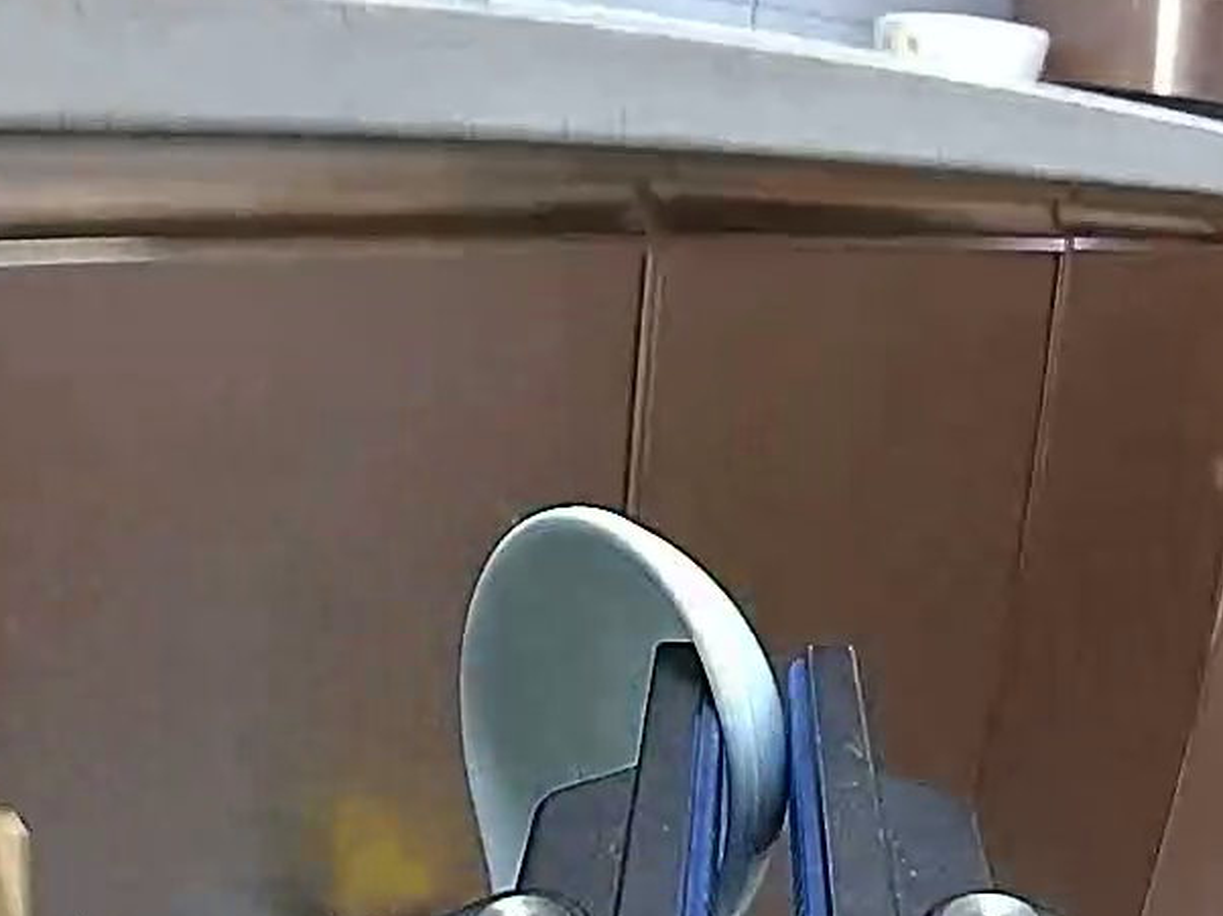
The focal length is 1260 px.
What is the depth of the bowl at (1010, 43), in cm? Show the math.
Real size ≈ 17.4 cm
Edges: (873, 32), (1044, 57)
Apparent size = sqrt((1044 - 873)^2 + (57 - 32)^2) = 173 px
Distance = focal length * real size / apparent size = 1260 * 17.4 / 173 = 126.7 cm
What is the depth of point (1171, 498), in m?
0.842
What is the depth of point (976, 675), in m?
0.707
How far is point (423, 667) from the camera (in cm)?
44.1
